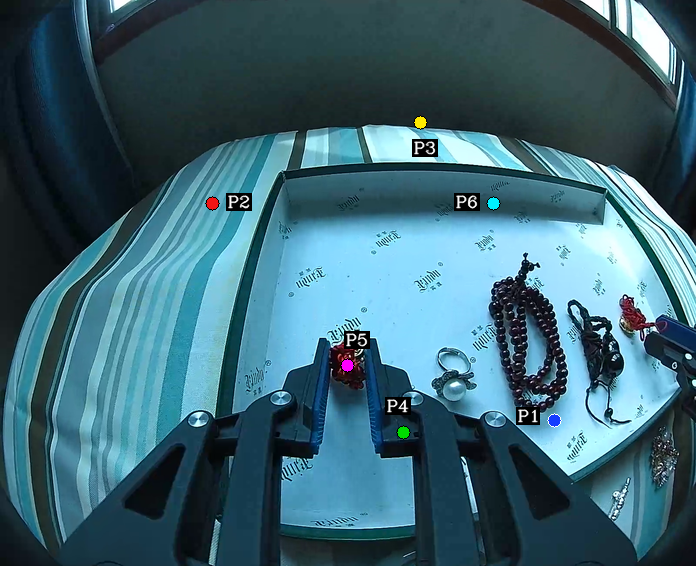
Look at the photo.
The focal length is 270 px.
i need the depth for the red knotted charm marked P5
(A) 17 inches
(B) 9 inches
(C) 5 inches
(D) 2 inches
(C)
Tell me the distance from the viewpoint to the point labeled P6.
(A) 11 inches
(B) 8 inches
(B)
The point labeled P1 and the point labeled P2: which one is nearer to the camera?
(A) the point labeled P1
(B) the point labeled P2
(A)
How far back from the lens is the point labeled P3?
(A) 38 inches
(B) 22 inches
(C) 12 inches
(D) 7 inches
(B)
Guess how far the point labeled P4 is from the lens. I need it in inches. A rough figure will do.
3 inches.
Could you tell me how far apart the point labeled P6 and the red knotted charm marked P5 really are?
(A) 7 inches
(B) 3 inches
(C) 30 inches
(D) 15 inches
(A)
